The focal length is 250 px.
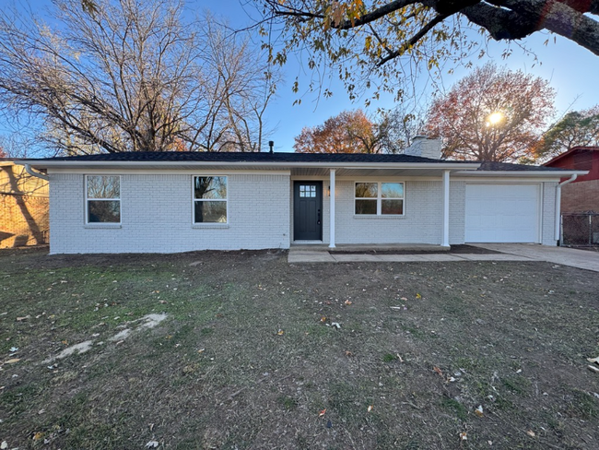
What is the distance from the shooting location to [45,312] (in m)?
3.35

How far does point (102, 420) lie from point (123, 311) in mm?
2077

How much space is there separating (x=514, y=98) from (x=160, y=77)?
2313cm

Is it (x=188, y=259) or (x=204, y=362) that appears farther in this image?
(x=188, y=259)

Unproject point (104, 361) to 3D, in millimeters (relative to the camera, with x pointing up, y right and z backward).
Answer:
(-1223, -1754, -2275)

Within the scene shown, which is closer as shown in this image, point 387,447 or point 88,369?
point 387,447

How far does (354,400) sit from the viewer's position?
1.79 m

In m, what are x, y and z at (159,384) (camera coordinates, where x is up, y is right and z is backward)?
(-1.24, -1.08, -1.96)

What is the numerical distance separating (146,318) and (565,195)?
741 inches

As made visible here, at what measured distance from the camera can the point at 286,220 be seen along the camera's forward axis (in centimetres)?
792

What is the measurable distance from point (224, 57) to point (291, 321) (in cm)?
1654

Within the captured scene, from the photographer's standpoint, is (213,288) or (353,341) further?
(213,288)

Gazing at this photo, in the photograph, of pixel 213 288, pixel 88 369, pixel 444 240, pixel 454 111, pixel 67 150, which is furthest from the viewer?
pixel 454 111

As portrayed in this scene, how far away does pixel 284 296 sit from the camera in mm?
3893

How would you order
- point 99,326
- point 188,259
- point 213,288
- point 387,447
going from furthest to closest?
point 188,259
point 213,288
point 99,326
point 387,447

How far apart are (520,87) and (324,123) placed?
14310 millimetres

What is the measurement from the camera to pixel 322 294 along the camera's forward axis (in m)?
3.95

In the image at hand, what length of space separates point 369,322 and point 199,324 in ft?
6.63

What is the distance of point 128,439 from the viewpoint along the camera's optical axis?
1.49 m

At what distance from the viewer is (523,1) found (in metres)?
2.65

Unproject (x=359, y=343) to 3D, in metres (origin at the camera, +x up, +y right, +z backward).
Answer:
(-1.19, 0.61, -2.54)

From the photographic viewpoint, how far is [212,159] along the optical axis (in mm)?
7930

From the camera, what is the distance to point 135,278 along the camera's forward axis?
16.5 feet
